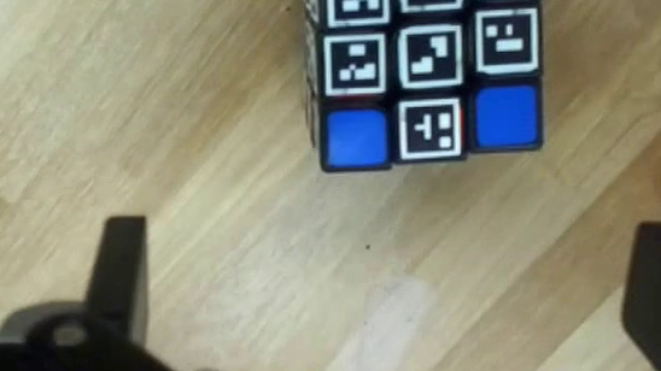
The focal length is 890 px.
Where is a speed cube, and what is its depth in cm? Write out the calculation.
Position in the image: (419, 7)
Edge pixels: (307, 57), (540, 42)
Size in the image = √((540 − 307)² + (57 − 42)²) = 233 px
Actual size ≈ 5.7 cm
Depth = focal length × actual size / size in the image = 890 × 5.7 / 233 = 21.8 cm
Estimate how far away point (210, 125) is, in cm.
27.9
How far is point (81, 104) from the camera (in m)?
0.28
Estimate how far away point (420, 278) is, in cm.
28.7
